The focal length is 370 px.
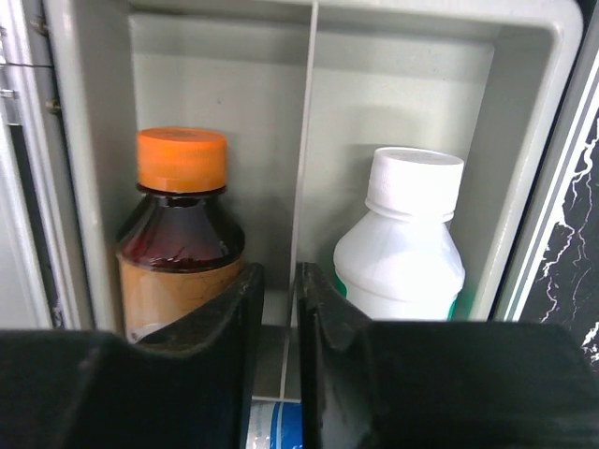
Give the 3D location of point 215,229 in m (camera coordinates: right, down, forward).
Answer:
(-0.028, 0.001, 0.122)

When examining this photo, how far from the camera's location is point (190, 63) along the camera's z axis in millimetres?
131

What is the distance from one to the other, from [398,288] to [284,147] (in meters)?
0.07

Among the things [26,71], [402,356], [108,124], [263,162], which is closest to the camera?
[402,356]

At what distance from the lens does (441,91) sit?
0.436 feet

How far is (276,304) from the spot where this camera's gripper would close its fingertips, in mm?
27

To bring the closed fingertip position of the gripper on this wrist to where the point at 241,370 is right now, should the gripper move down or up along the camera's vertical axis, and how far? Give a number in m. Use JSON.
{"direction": "down", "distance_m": 0.020}

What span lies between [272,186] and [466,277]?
0.08 meters

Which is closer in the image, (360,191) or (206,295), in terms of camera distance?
(206,295)

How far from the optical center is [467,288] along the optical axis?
133mm

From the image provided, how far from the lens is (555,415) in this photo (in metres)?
0.03

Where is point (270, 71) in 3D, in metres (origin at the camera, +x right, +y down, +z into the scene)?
(-0.011, -0.056, 0.132)

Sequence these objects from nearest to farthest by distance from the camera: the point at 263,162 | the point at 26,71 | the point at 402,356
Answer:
1. the point at 402,356
2. the point at 26,71
3. the point at 263,162

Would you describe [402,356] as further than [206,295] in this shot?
No

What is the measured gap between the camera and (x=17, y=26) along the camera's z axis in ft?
0.31

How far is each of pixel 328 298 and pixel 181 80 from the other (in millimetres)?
95

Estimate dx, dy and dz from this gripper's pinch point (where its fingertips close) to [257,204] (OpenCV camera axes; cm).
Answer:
(-0.9, -2.6, 0.3)

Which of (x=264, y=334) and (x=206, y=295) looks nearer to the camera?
(x=206, y=295)

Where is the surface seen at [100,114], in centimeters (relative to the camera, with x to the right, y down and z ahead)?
(-6.3, -3.6, 11.5)

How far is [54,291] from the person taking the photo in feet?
0.41

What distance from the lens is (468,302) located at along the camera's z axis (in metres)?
0.13

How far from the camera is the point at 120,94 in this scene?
124 mm

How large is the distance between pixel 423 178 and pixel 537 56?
0.05 m

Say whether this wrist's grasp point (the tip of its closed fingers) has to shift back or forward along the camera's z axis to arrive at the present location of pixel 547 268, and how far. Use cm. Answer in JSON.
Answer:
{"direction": "forward", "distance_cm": 10.1}

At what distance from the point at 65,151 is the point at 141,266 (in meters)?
0.04

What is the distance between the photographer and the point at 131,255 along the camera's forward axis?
4.60 inches

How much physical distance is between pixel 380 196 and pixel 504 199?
0.04 meters
